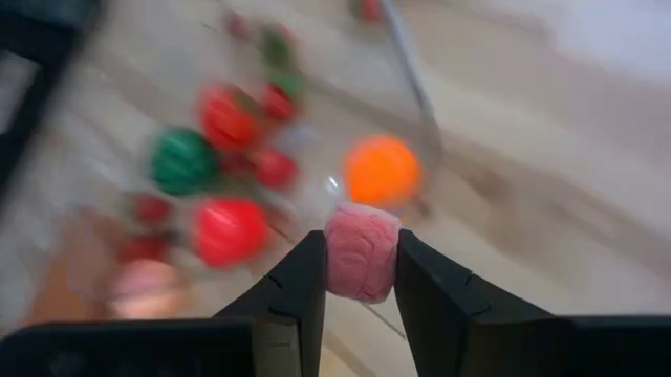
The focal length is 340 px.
Q: Which sits further from the lens, the small round orange fruit or the red tomato-like toy at pixel column 232, row 223?
A: red tomato-like toy
Q: How wide must the gripper open to fit around the red tomato-like toy at pixel column 232, row 223, in meters? Number only.
A: 0.054
